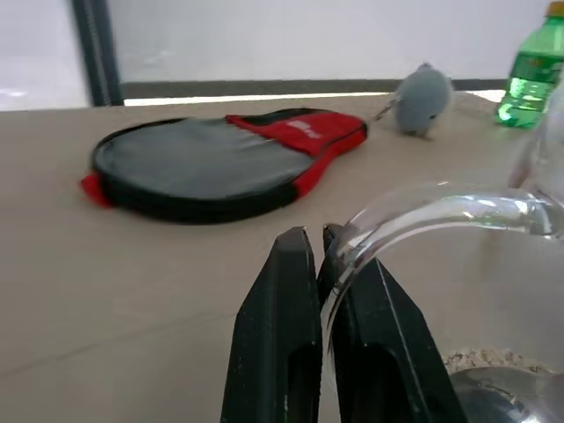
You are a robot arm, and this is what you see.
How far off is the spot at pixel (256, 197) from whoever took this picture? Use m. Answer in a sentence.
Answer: In camera coordinates, the spot at pixel (256, 197) has a depth of 0.232 m.
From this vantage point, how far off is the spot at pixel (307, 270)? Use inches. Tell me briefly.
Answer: The depth of the spot at pixel (307, 270) is 2.7 in.
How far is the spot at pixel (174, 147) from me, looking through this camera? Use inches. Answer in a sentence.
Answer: The spot at pixel (174, 147) appears at a camera distance of 11.5 in.
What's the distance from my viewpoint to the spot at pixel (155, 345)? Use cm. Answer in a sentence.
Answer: The camera sees the spot at pixel (155, 345) at a depth of 13.6 cm.
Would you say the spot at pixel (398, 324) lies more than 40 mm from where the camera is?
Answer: yes
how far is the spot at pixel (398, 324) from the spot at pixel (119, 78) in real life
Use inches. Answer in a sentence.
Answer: The 3D distance between the spot at pixel (119, 78) and the spot at pixel (398, 324) comes to 25.6 in.
